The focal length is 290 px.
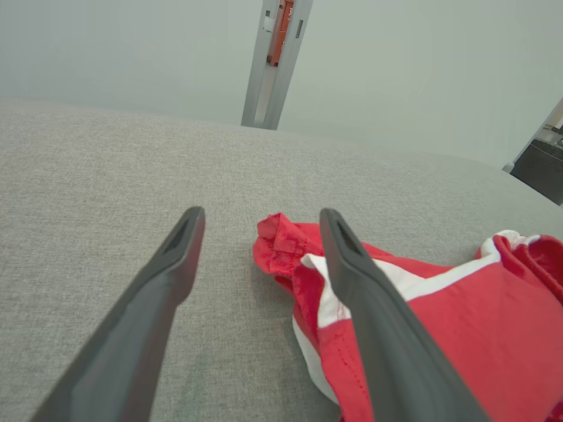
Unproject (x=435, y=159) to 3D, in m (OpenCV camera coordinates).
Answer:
(0.261, -0.088, 0.512)

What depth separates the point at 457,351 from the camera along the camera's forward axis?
156 millimetres

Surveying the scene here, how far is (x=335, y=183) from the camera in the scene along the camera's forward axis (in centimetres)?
32.7

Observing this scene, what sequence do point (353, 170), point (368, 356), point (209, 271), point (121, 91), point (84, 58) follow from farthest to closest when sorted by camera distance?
1. point (121, 91)
2. point (84, 58)
3. point (353, 170)
4. point (209, 271)
5. point (368, 356)

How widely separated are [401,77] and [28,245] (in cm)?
84.1

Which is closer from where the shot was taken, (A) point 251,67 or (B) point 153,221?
(B) point 153,221

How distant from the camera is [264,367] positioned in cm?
15.9

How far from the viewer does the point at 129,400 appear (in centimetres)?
5.5

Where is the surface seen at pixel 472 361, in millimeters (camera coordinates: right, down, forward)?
(97, 77, 154)

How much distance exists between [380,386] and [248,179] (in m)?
0.237

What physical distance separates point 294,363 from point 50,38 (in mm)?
686

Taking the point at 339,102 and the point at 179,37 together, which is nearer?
the point at 179,37

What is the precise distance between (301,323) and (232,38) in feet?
2.000

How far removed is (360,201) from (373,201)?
0.059 feet

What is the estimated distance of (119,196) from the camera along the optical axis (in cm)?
22.0

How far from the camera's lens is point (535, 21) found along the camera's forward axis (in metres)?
0.777

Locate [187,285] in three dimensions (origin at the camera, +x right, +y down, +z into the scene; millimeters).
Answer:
(-28, 22, 83)

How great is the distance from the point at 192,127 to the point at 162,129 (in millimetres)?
40

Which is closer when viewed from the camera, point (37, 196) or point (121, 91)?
point (37, 196)

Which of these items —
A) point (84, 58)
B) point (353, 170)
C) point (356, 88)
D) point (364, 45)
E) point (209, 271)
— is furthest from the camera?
point (356, 88)

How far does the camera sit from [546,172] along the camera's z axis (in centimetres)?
119.5

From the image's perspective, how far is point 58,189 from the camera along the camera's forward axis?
0.681ft

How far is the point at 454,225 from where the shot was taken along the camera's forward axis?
1.078 ft
